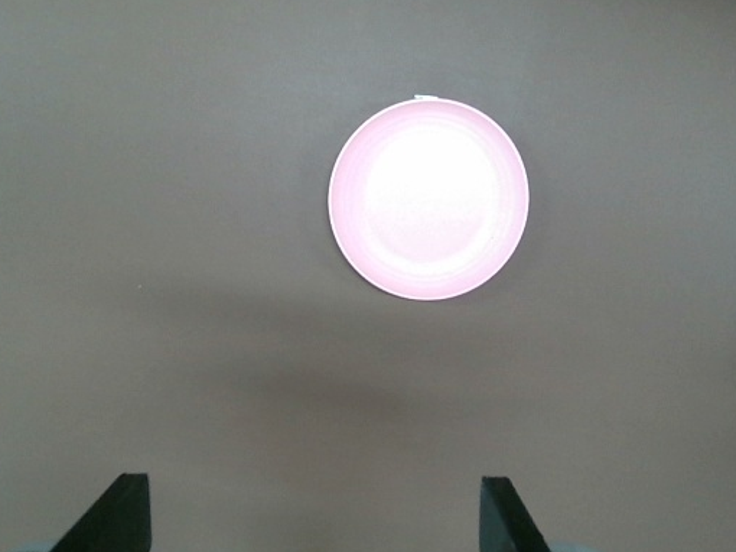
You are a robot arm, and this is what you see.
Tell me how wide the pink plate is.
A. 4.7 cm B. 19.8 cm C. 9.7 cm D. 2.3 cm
B
